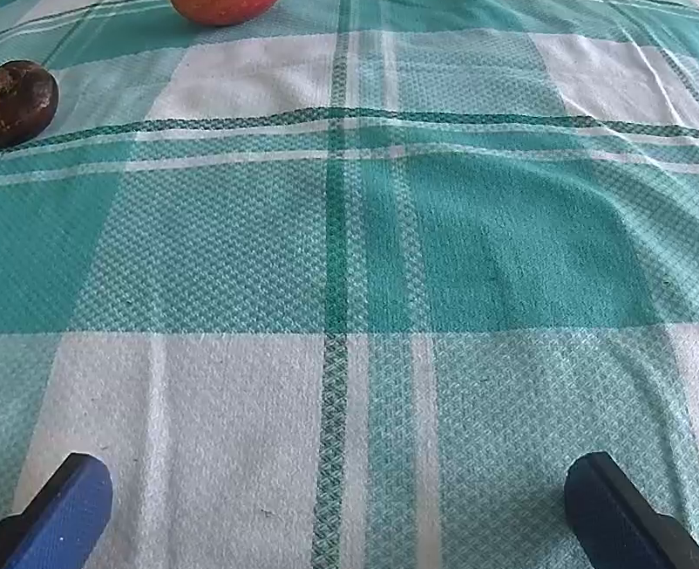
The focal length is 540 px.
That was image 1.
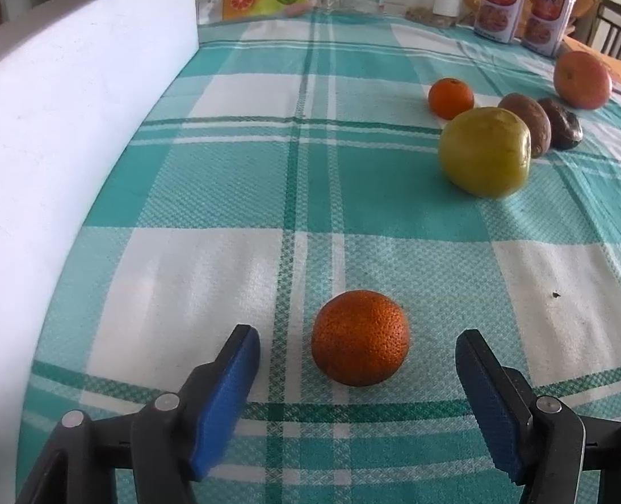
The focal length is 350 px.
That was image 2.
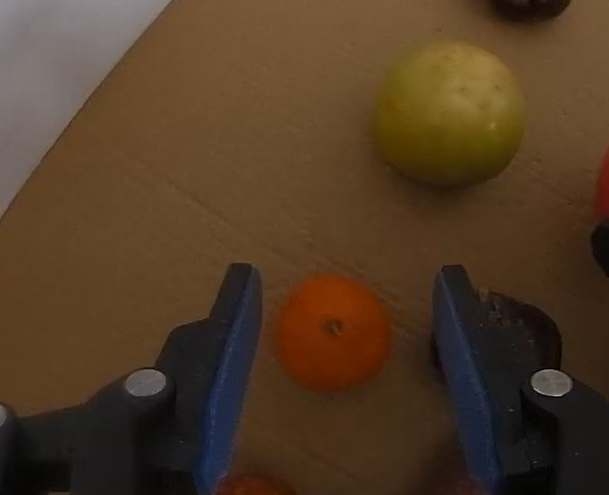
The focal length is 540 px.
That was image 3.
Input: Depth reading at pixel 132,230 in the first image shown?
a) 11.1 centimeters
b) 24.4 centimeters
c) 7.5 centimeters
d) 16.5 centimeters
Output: d
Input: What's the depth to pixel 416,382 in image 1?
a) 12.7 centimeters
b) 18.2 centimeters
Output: a
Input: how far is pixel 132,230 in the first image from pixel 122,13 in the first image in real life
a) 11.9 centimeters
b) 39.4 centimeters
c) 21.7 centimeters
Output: c
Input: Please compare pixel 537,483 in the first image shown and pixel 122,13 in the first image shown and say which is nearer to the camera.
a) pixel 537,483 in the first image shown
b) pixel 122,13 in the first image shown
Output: a
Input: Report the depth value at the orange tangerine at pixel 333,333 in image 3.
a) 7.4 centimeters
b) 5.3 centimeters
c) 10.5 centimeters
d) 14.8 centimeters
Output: d
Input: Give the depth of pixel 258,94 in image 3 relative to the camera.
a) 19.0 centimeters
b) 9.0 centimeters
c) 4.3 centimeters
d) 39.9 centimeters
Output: a
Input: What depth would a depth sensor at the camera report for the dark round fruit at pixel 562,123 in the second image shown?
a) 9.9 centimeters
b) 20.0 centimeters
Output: b
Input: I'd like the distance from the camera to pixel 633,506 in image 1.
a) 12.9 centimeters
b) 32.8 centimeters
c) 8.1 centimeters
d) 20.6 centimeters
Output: c
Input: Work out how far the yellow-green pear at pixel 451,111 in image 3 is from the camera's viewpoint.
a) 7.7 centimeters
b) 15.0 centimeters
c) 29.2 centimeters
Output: b
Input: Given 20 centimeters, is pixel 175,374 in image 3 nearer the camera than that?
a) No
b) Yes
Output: b
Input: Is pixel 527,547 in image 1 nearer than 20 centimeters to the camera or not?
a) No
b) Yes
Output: b
